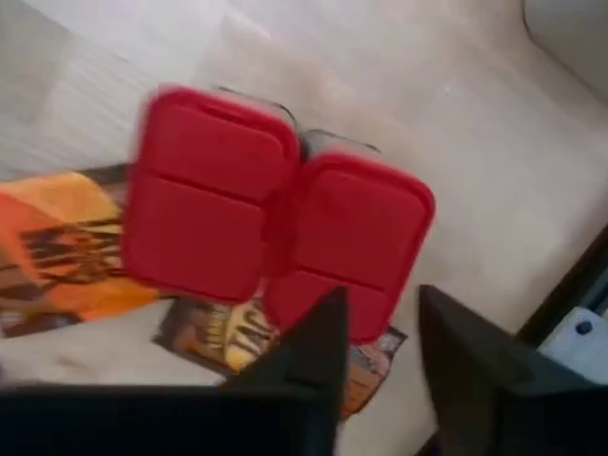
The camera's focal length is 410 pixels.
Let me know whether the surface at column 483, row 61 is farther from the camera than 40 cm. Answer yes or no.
no
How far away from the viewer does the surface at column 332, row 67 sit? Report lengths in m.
about 0.193 m
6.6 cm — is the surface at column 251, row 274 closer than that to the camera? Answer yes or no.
no
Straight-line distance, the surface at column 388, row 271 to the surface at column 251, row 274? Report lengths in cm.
about 4.6 cm
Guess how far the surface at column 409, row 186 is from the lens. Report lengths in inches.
about 5.1 in
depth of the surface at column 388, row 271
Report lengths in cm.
about 13.8 cm
